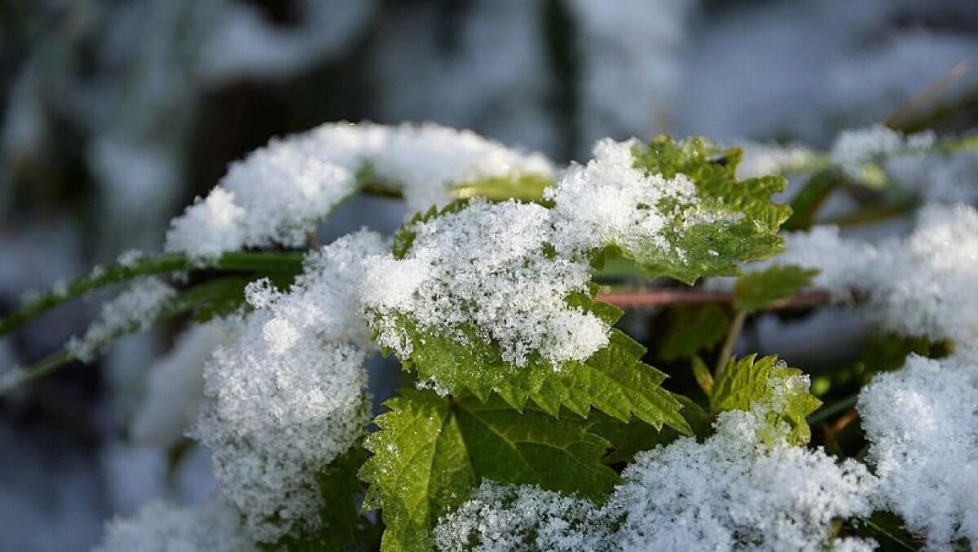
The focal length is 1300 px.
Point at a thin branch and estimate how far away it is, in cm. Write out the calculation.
Position in the image: (708, 298)
Endpoints: (596, 297), (855, 294)
Size in pixels = sqrt((855 - 596)^2 + (297 - 294)^2) = 259 px
True size: about 4.5 cm
Distance = focal length * true size / size in pixels = 1300 * 4.5 / 259 = 22.6 cm
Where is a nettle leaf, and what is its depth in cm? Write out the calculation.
Position in the image: (548, 382)
Endpoints: (401, 359), (676, 400)
Size in pixels = sqrt((676 - 401)^2 + (400 - 359)^2) = 278 px
True size: about 4.0 cm
Distance = focal length * true size / size in pixels = 1300 * 4.0 / 278 = 18.7 cm
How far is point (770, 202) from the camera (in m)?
0.204
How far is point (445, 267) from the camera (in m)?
0.192
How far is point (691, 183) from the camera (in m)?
0.206
